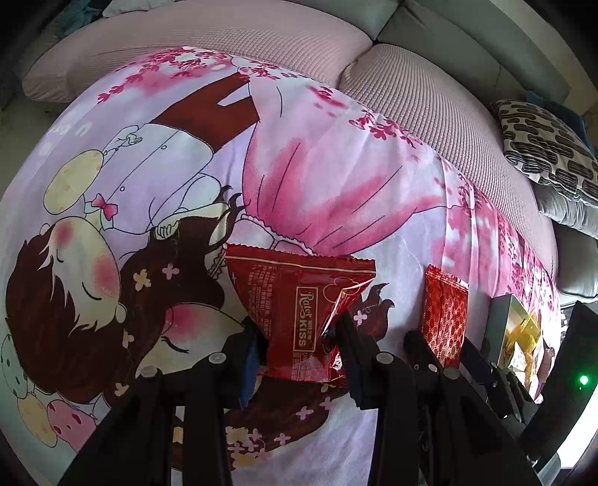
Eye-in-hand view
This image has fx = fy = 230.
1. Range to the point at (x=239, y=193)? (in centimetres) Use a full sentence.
From the lens, the point at (x=239, y=193) is about 14.5 centimetres away.
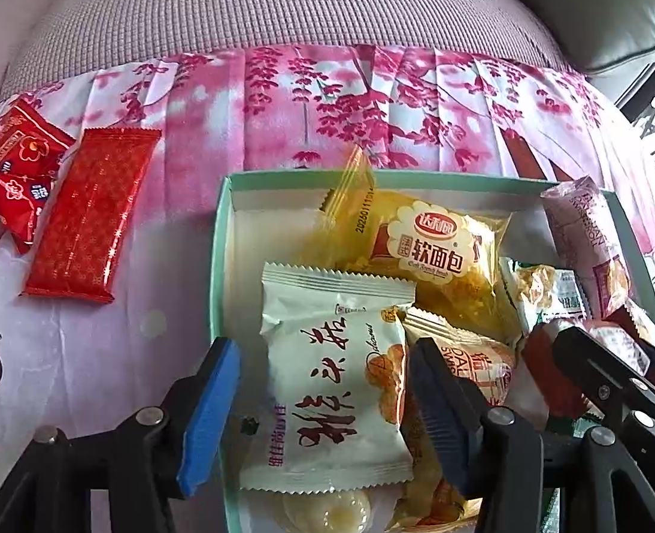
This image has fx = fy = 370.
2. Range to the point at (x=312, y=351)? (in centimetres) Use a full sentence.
From the lens, the point at (x=312, y=351) is about 13.1 centimetres away.
